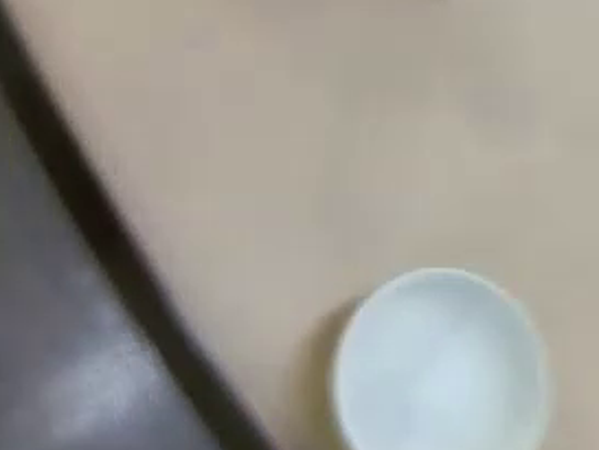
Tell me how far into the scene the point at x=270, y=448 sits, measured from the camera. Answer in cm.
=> The depth is 35.3 cm.
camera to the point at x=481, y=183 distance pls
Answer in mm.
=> Depth: 451 mm.
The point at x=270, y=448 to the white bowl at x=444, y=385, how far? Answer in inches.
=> roughly 4.1 in
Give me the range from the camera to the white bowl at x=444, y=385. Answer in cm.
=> Depth: 40.5 cm.
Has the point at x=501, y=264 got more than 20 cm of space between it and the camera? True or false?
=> true
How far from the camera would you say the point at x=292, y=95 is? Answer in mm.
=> The camera is 427 mm from the point at x=292, y=95.
